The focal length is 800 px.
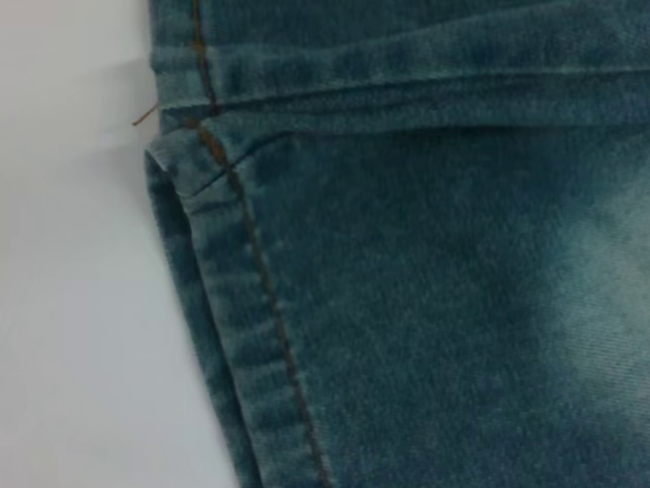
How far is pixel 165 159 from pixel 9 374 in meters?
0.073

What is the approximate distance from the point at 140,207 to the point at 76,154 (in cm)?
2.3

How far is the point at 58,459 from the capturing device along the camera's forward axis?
215 millimetres

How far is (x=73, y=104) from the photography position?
0.743ft

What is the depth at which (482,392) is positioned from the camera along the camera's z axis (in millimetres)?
218

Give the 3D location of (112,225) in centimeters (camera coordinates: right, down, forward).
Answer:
(-5.9, -0.5, 22.3)

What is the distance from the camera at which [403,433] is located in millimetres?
216

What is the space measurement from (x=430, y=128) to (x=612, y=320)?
0.235 ft

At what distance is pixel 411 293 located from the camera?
22.1 cm

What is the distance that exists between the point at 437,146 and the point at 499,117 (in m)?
0.020

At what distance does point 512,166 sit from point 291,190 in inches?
2.43

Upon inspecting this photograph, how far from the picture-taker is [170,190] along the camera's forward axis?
0.222 metres

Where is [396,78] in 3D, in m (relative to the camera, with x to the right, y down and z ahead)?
(0.018, -0.043, 0.208)

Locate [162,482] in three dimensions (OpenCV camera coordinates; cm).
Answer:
(-4.4, 6.5, 21.5)

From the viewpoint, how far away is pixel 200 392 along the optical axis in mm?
219

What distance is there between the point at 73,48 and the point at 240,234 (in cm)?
7.2

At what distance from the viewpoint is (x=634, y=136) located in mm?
224

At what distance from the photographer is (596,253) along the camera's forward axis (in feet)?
0.729
